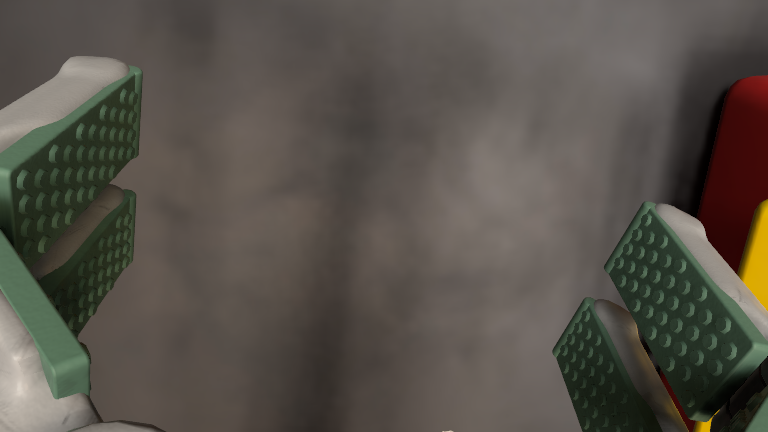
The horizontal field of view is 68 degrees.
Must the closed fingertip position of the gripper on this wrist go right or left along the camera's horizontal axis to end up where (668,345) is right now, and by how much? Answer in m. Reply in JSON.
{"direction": "right", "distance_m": 0.057}

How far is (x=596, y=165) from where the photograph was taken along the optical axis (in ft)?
0.715

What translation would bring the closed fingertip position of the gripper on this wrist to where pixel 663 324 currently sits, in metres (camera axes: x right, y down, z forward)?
(0.058, 0.019, -0.021)

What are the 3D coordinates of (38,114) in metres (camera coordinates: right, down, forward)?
(-0.054, -0.016, 0.089)

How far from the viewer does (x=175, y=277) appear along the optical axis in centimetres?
22.8

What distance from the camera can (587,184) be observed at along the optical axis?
0.725 ft

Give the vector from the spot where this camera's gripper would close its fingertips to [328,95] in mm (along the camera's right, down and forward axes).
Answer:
(-18, -46, 65)

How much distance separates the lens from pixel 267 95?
200mm

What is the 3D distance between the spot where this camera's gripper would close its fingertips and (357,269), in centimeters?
9.7

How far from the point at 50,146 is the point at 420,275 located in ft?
0.543

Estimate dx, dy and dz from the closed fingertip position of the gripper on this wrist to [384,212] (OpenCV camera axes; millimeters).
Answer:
(2, -5, 85)

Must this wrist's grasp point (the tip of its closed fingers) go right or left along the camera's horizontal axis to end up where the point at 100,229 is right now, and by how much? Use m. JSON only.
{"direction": "left", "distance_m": 0.057}

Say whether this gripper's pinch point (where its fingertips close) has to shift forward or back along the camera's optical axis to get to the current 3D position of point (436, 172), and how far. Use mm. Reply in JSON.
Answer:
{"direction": "forward", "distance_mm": 79}

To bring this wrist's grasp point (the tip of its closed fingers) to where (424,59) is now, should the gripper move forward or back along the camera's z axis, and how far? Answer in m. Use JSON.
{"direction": "forward", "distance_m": 0.062}

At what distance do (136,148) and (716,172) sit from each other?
0.197 meters

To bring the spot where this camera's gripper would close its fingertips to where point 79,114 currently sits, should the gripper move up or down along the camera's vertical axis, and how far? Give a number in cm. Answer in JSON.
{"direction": "up", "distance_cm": 2.0}

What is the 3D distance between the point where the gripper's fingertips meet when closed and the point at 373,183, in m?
0.081

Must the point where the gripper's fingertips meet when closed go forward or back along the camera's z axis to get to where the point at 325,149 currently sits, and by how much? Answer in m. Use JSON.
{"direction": "forward", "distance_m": 0.073}

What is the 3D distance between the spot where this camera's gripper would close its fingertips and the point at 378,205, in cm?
8.4
